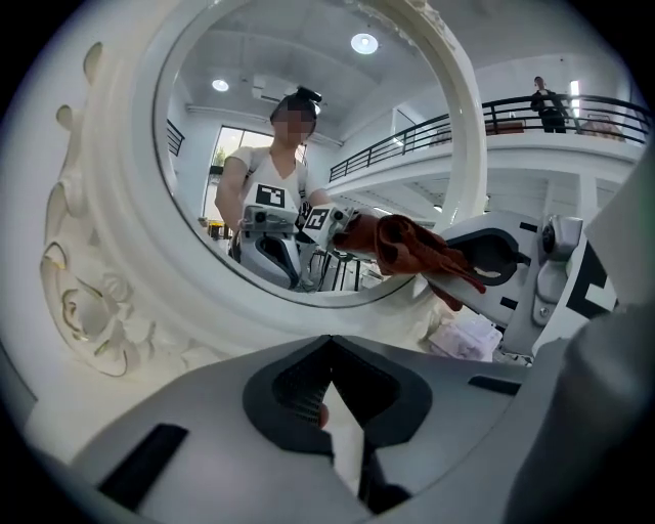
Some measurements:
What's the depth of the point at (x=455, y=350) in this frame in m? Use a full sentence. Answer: The camera sees the point at (x=455, y=350) at a depth of 0.189 metres.
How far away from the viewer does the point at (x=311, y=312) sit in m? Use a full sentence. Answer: The point at (x=311, y=312) lies at roughly 0.130 metres from the camera.
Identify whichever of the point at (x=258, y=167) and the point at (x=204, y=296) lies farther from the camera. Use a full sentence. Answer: Between the point at (x=258, y=167) and the point at (x=204, y=296), the greater distance from the camera belongs to the point at (x=258, y=167).
